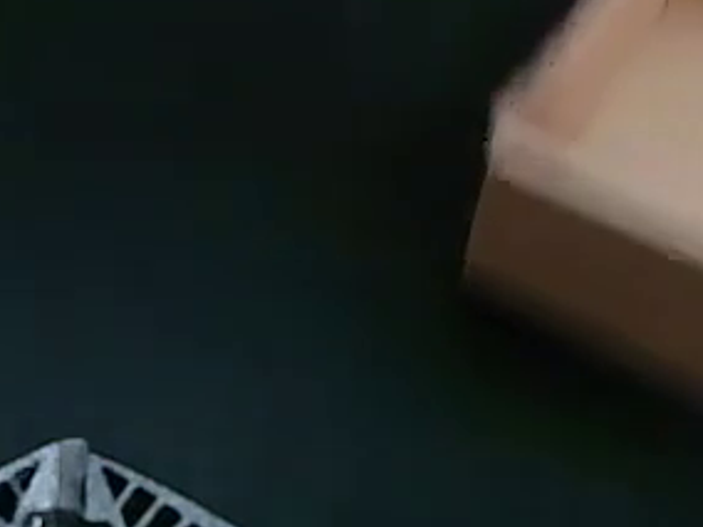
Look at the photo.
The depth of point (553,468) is thirty-three centimetres.
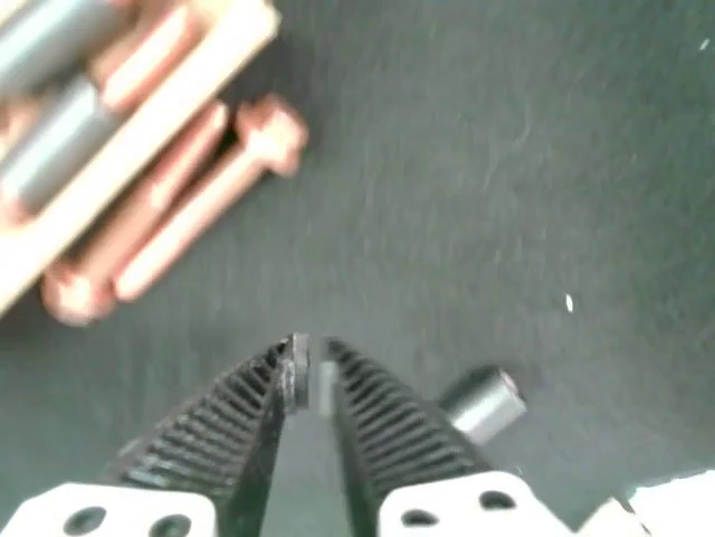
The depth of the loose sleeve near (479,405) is nineteen centimetres.
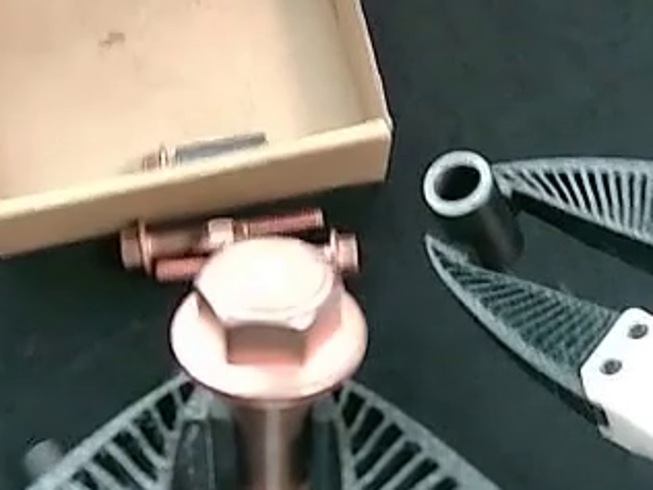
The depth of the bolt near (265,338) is eleven centimetres.
